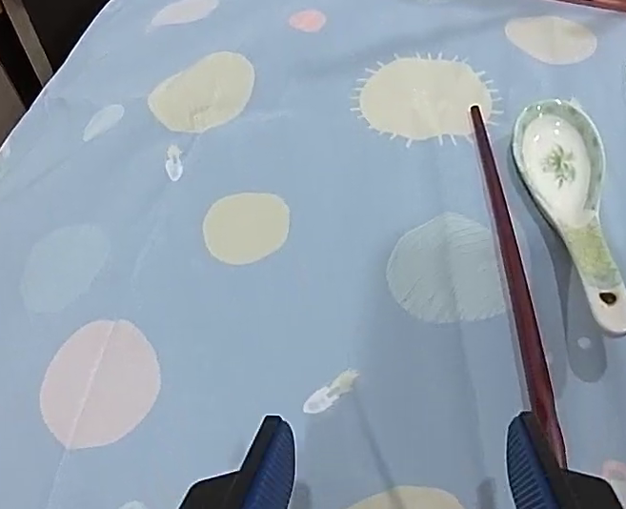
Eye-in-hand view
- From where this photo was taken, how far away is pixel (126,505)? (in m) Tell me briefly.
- Pixel (126,505) appears at a camera distance of 0.164 m.
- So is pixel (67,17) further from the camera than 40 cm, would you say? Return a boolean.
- true
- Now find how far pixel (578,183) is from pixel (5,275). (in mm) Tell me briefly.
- The actual distance between pixel (5,275) and pixel (578,183) is close to 241 mm.
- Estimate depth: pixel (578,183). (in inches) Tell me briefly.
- Pixel (578,183) sits 8.4 in from the camera.
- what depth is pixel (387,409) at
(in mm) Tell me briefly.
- From the viewpoint of this photo, pixel (387,409) is 174 mm away.
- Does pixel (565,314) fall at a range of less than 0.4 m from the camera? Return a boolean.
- true
